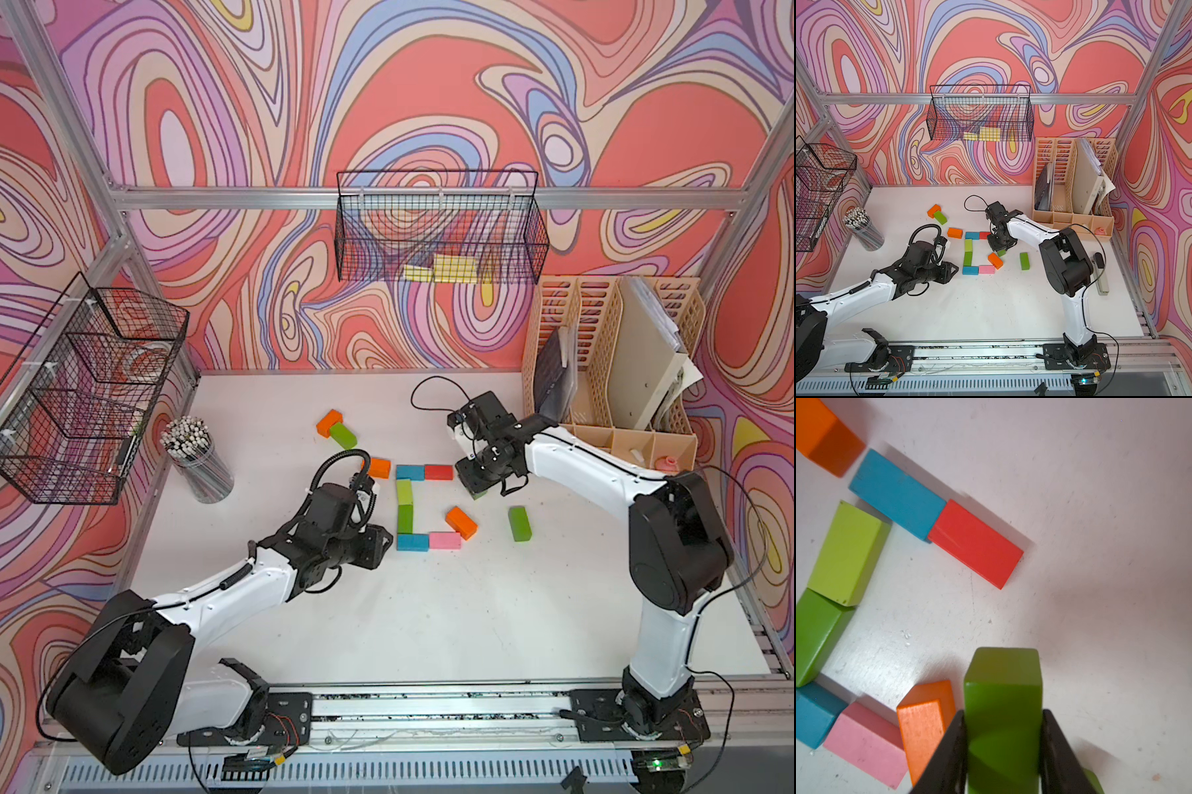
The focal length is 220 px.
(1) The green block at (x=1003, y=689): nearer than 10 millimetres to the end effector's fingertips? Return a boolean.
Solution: false
